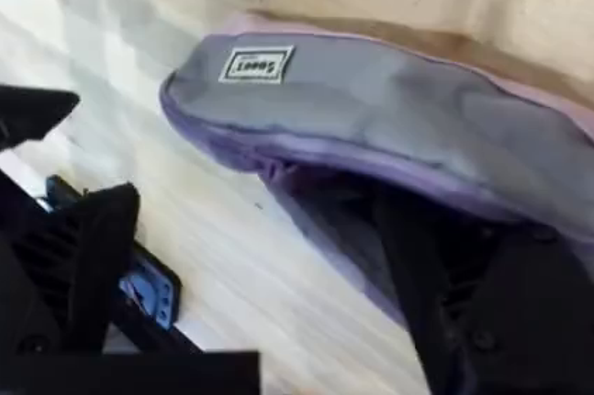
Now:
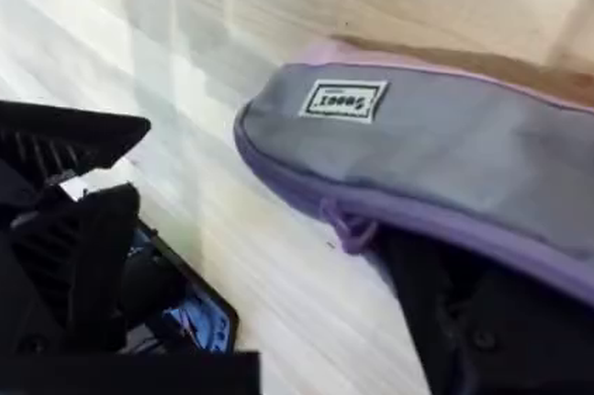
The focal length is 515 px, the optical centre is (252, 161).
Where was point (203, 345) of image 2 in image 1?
[149, 311]
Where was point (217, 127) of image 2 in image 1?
[149, 100]
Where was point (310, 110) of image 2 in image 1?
[228, 76]
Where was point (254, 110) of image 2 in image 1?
[178, 78]
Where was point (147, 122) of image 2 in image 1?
[75, 96]
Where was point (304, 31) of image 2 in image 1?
[225, 6]
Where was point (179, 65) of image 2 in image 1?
[111, 42]
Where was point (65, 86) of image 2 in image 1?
out of view
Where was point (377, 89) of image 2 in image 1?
[285, 53]
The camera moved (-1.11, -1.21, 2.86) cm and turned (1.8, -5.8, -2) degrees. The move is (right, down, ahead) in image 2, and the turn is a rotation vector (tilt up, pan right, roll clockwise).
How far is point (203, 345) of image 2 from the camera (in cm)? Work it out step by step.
Same point in image 1: (149, 311)
Lens distortion: small
Corrected for the turn = (149, 311) rotated by (-1.8, 5.8, 2) degrees = (196, 323)
Disparity in y = 323 - 345 = -22 px
Pixels from centre = 323 - 161 = 162 px
Depth = (focal length * move down - pixels from centre * move ahead) / disparity = (515 * (-1.21) - 162 * 2.86) / (-22) = (-623.15 - 463.32) / (-22) = -1086.47 / (-22) = 49.4 cm
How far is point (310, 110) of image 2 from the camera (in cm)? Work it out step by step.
Same point in image 1: (228, 76)
Lens distortion: small
Corrected for the turn = (228, 76) rotated by (-1.8, 5.8, 2) degrees = (283, 93)
Disparity in x = 283 - 310 = -27 px
Pixels from centre = 283 - 252 = 31 px
Depth = (focal length * move right - pixels from centre * move ahead) / disparity = (515 * (-1.11) - 31 * 2.86) / (-27) = (-571.65 - 88.66) / (-27) = -660.31 / (-27) = 24.5 cm
